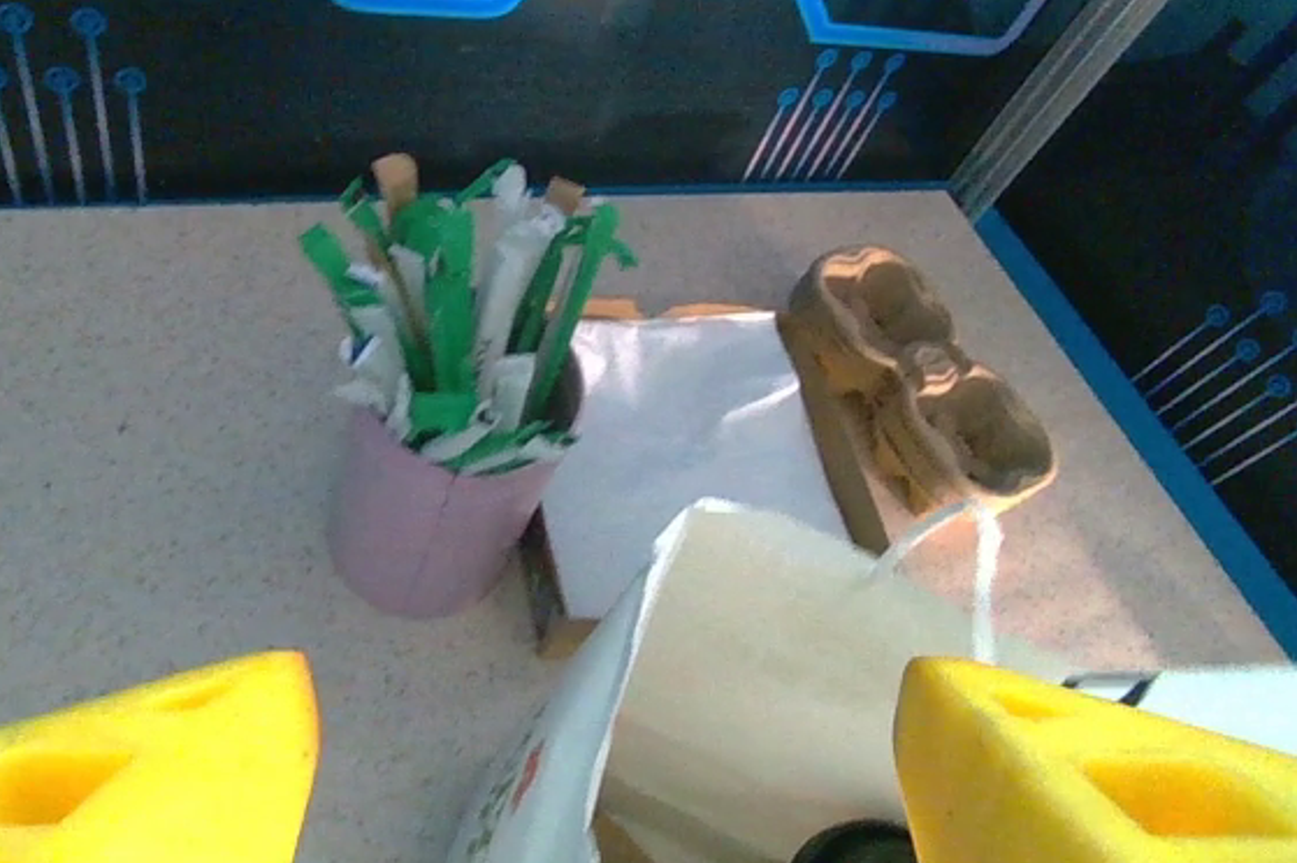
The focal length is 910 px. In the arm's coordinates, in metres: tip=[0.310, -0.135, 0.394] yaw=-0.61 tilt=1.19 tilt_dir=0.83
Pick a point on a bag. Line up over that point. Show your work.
Bag: pixel (713, 731)
Where the gripper would land: below the image
Gap right in the image ≈ 0.128 m
Gap up in the image ≈ 0.087 m
Image right, in the arm's axes = (cos(yaw), sin(yaw)) = (cos(-0.61), sin(-0.61)) = (0.820, -0.573)
Image up, in the arm's axes = (-sin(yaw), cos(yaw)) = (0.573, 0.820)
Move = gap right × image right + gap up × image up = 0.128 × (0.820, -0.573) + 0.087 × (0.573, 0.820) = (0.155, -0.002) m
New position = tip + move = (0.310, -0.135) + (0.155, -0.002) = (0.465, -0.137) m
Length of the move = √(0.155² + (-0.002)²) = 0.155 m
Already lined up (within 0.02 m)? 0.155 ≥ 0.02, so no
